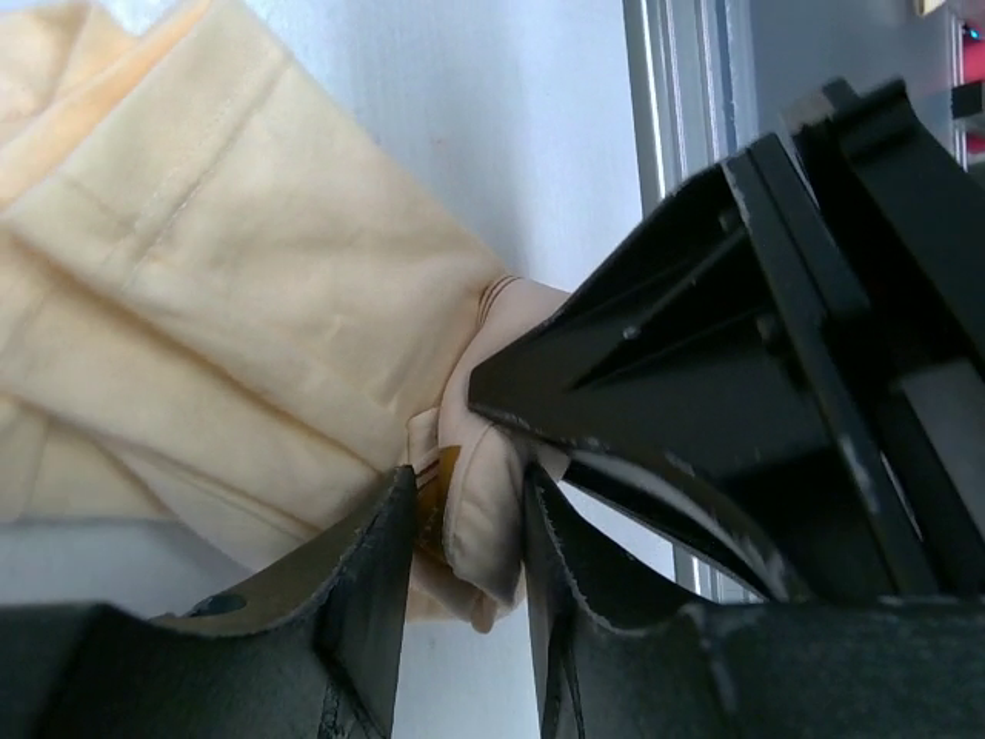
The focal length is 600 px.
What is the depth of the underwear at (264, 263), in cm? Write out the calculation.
True span ≈ 11.4 cm
Edges: (220, 550), (296, 63)
Span in the image = √((296 − 220)² + (550 − 63)²) = 493 px
Depth = focal length × true span / span in the image = 600 × 11.4 / 493 = 13.9 cm
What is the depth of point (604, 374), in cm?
11.9
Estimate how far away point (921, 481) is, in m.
0.071
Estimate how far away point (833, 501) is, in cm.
8.0
